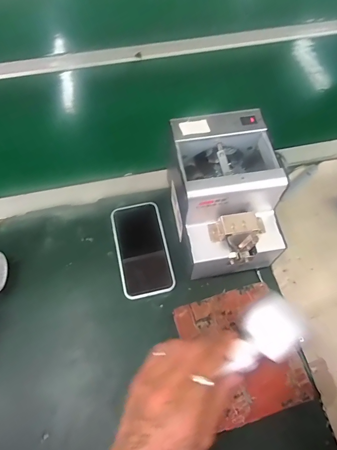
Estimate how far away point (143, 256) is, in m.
0.469
